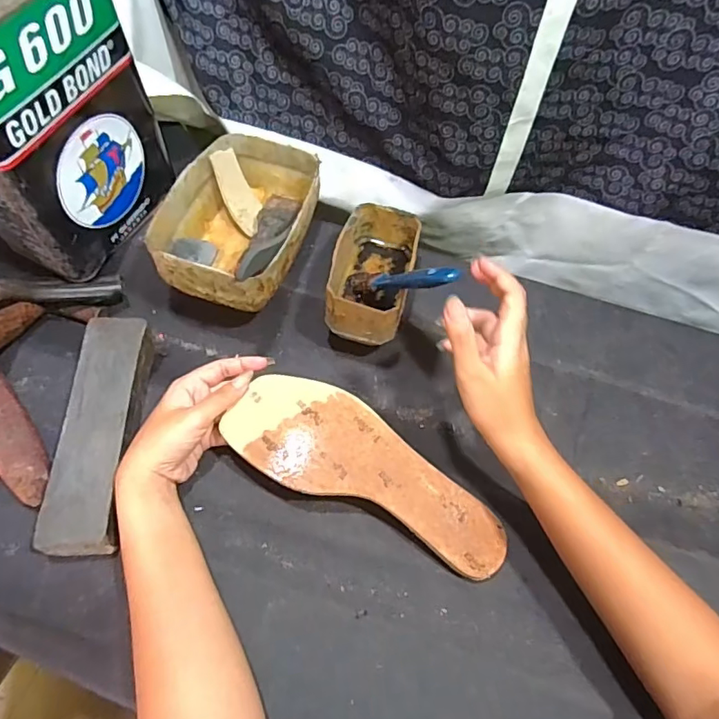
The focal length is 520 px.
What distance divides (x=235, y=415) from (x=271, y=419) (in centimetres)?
2.9

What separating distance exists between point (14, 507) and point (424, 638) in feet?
1.10

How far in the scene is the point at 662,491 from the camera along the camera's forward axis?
0.49 meters

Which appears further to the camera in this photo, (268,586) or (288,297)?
(288,297)

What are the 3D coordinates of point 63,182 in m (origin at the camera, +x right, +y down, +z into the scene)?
(-0.251, -0.151, 0.444)

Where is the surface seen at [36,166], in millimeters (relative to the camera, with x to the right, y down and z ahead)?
(-256, -153, 414)

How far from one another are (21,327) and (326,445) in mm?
311

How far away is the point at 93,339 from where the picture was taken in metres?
0.46

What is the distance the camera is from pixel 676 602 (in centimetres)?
32.6

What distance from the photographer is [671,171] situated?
24.14 inches

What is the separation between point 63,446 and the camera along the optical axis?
16.33 inches

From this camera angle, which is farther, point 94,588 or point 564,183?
point 564,183

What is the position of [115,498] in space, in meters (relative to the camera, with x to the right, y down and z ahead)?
(-0.179, 0.102, 0.389)

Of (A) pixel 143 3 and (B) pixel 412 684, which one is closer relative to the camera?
(B) pixel 412 684

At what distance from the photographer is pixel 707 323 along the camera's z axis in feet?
2.56

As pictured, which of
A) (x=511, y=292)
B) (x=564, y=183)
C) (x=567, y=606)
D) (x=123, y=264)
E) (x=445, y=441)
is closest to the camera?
(x=511, y=292)

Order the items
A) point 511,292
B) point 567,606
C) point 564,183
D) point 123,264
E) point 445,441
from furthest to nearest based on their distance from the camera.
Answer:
point 564,183, point 123,264, point 445,441, point 567,606, point 511,292

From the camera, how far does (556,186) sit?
0.68 meters

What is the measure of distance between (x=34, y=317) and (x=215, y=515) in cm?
27.2

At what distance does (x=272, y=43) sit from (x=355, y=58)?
0.12 meters

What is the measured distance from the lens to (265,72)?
0.66 m

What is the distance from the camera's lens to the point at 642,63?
530 mm

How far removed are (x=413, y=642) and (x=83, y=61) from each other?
20.22 inches
